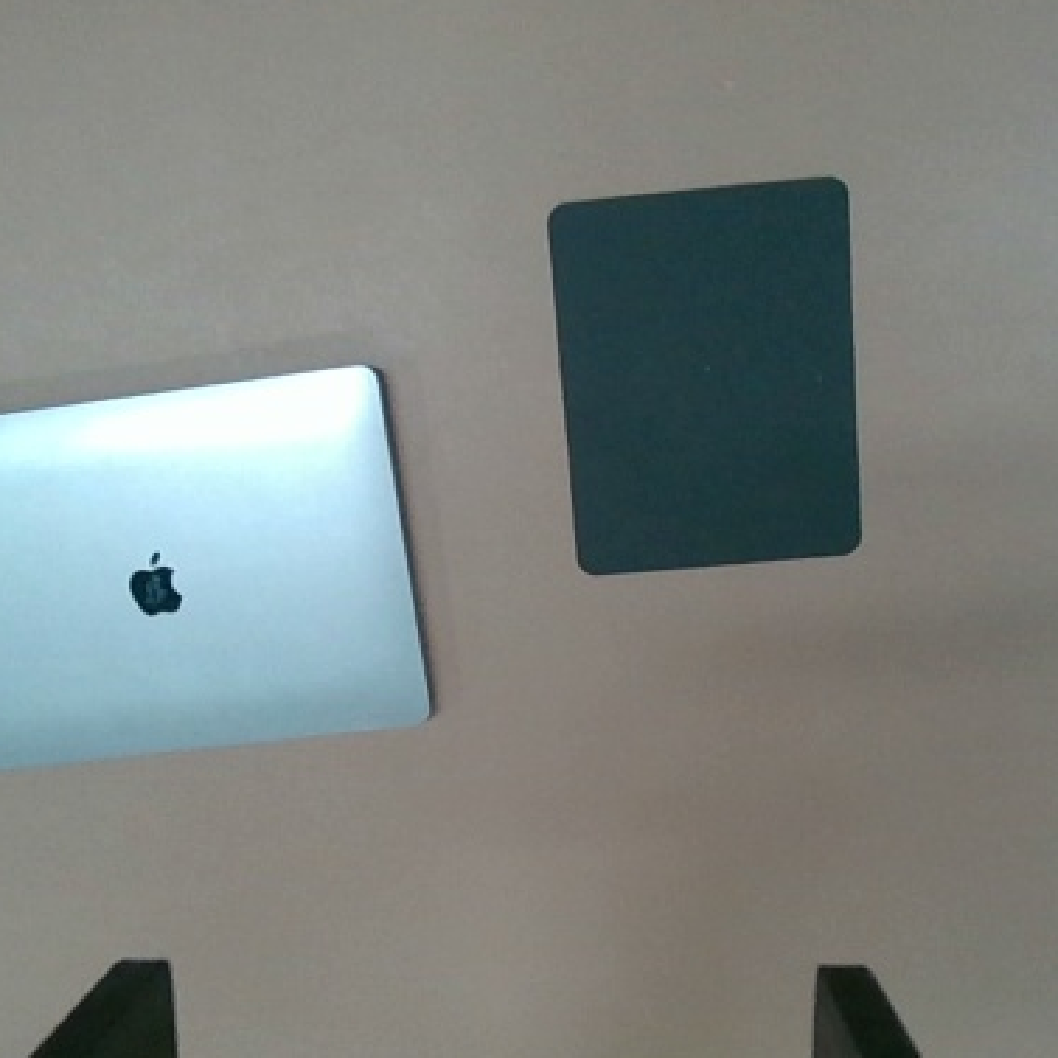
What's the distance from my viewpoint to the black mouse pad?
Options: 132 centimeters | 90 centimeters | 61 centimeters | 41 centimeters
61 centimeters
